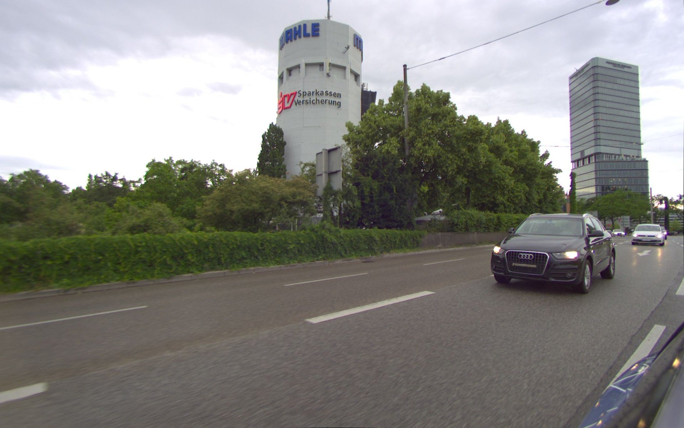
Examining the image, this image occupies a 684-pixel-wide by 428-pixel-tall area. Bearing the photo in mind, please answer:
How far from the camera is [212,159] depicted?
48380 millimetres

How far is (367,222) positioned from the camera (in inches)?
731

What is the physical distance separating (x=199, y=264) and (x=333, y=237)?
5.13 m

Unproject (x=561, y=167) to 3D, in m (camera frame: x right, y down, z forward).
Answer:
(27.33, -4.96, 43.13)

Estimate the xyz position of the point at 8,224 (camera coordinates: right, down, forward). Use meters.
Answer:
(-9.10, 0.40, 9.78)

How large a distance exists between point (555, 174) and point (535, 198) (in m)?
8.72

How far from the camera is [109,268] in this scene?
9.25 meters

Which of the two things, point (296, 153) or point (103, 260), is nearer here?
point (103, 260)

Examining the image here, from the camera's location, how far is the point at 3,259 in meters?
8.01

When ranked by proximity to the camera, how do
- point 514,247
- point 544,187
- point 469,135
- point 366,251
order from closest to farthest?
point 514,247 < point 366,251 < point 469,135 < point 544,187

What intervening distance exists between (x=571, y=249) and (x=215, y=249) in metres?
9.52

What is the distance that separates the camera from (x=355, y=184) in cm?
1786

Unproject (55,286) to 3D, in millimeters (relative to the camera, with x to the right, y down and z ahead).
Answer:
(-6681, 1733, 8372)

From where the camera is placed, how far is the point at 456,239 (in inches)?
864

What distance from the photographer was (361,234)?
51.5ft

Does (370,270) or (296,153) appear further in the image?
(296,153)

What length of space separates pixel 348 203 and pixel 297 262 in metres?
6.41

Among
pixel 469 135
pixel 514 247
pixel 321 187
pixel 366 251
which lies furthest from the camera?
pixel 469 135

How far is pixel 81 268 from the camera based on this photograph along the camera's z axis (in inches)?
352

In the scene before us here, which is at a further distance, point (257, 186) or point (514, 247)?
point (257, 186)

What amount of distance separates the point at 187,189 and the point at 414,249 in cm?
3552

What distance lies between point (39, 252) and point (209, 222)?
6.59 meters

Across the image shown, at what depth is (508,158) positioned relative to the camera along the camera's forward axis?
3668 centimetres
